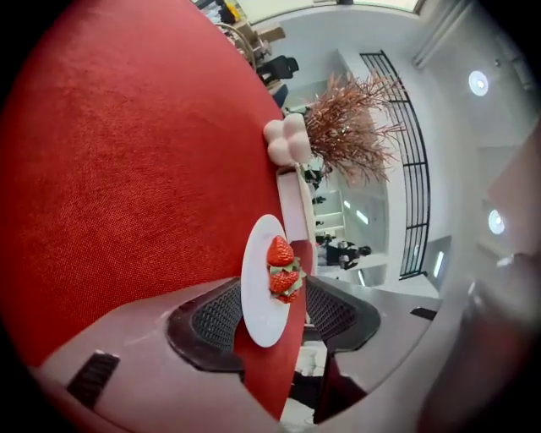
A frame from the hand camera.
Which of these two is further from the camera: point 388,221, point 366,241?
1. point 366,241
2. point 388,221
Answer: 1
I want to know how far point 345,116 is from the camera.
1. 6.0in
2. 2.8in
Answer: 1
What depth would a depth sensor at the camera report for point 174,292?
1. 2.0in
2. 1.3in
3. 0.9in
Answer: 1
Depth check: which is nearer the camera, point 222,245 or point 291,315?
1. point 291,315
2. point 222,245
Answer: 2
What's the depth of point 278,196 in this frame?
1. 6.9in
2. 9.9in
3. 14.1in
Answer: 2
